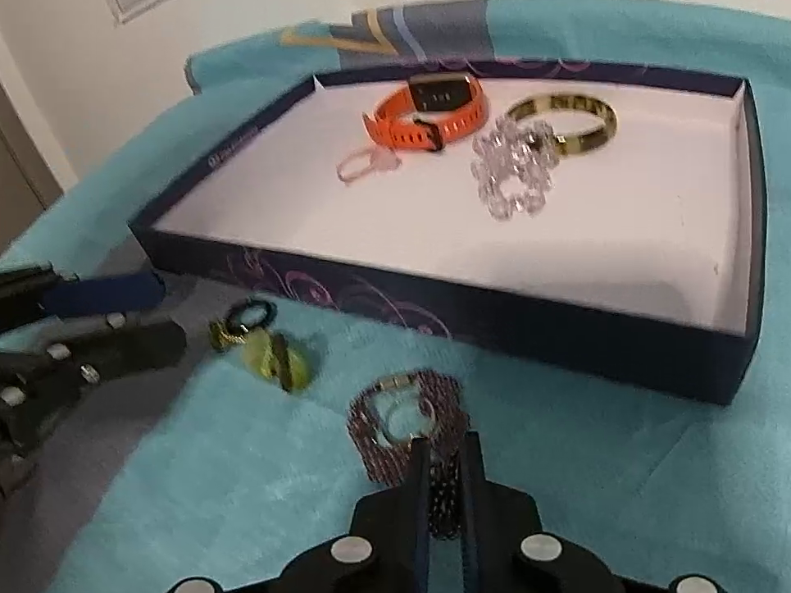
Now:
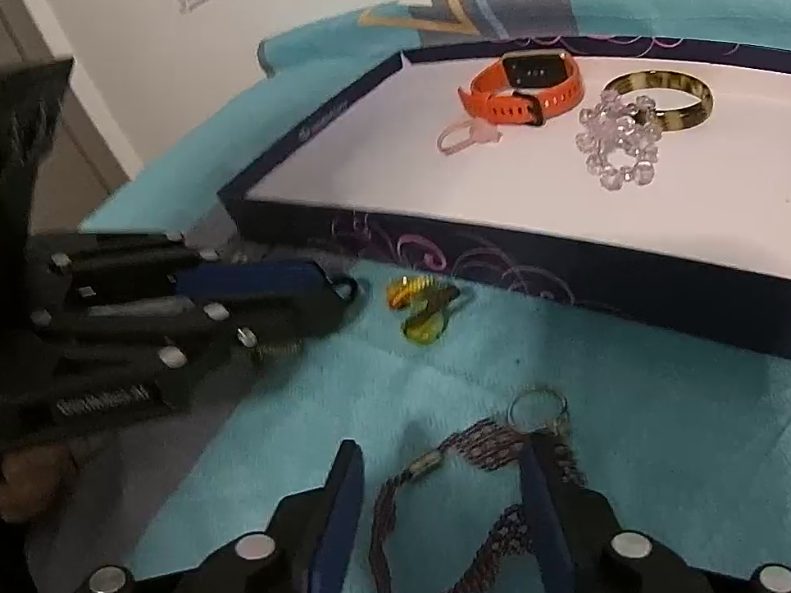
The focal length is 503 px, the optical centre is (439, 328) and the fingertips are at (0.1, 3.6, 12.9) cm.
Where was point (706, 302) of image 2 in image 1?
[574, 338]
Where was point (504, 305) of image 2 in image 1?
[384, 339]
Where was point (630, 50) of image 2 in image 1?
[538, 73]
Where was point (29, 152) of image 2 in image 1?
out of view
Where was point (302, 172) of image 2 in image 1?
[206, 202]
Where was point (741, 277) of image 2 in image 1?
[609, 316]
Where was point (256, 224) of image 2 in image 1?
[163, 254]
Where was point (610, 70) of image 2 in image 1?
[514, 94]
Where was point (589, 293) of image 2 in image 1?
[464, 328]
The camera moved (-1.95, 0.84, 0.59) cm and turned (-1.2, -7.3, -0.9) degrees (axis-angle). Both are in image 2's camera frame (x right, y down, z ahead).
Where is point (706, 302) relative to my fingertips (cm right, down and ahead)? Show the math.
Same point in image 1: (574, 338)
Lens distortion: too large to triangulate
Depth by eye ≈ 12.9 cm
Right of the camera ≈ 7.6 cm
Down from the camera ≈ -0.8 cm
Offset = (right, down, depth) − fingertips = (7.6, -0.8, 12.9) − (0.1, 3.6, 12.9) = (7.5, -4.4, 0.0) cm
Between the fingers? no
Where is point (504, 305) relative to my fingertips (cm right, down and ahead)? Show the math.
Same point in image 1: (384, 339)
Lens distortion: small
Corrected for the turn = (384, 339) rotated by (1.2, 7.3, 0.9) degrees = (448, 328)
Shift in x = 448 − 504 = -56 px
Pixels from centre = 448 − 439 = 9 px
Depth = (focal length × move right − pixels from centre × move ahead) ÷ shift = (503 × (-1.95) − 9 × 0.59) ÷ (-56) = (-980.85 − 5.31) ÷ (-56) = -986.16 ÷ (-56) = 17.6 cm
Right of the camera = (x − centre x) × depth ÷ focal length = (504 − 439) × 17.6 ÷ 503 = 2.3 cm
Down from the camera = (y − centre y) × depth ÷ focal length = (305 − 328) × 17.6 ÷ 503 = -0.8 cm
Offset = (right, down, depth) − fingertips = (2.3, -0.8, 17.6) − (0.1, 3.6, 12.9) = (2.2, -4.4, 4.7) cm
Between the fingers? no
